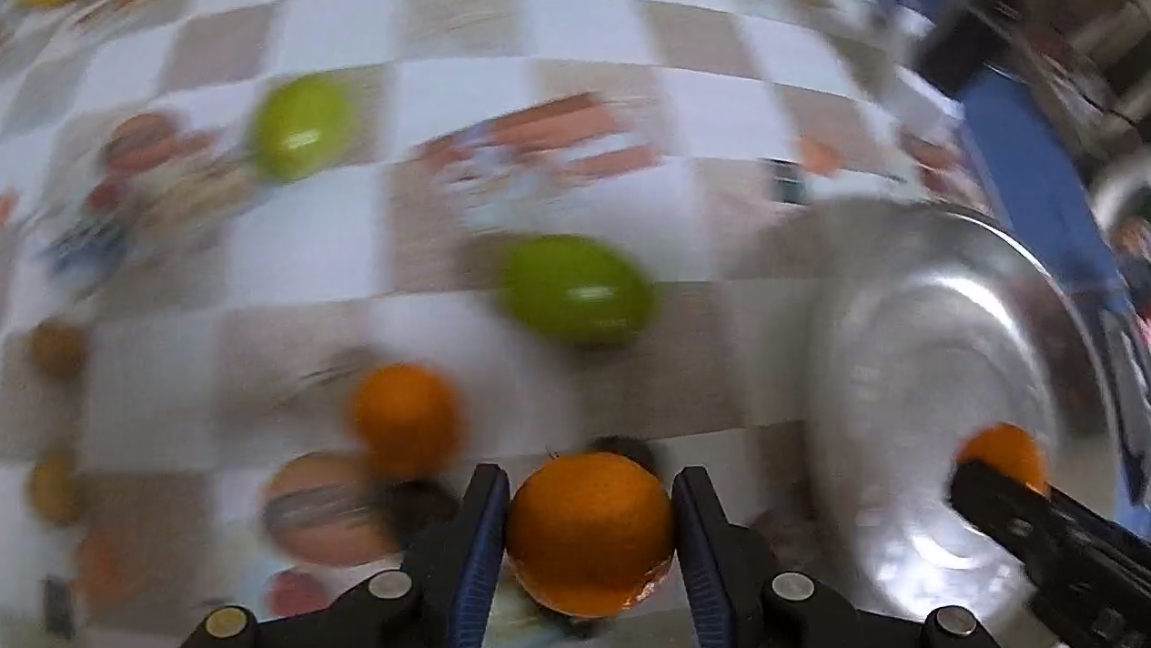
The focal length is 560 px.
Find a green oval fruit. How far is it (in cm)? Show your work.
Location: (571, 288)
Opposite edges: (503, 266), (650, 315)
Apparent size = √((650 − 503)² + (315 − 266)²) = 155 px
Real size ≈ 5.2 cm
Depth = focal length × real size ÷ apparent size = 560 × 5.2 ÷ 155 = 18.8 cm
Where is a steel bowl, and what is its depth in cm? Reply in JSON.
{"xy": [945, 334], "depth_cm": 24.2}
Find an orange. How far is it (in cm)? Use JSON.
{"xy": [591, 523], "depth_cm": 10.3}
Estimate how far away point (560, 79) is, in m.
0.248
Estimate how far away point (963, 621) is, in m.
0.060
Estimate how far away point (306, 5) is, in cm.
24.0
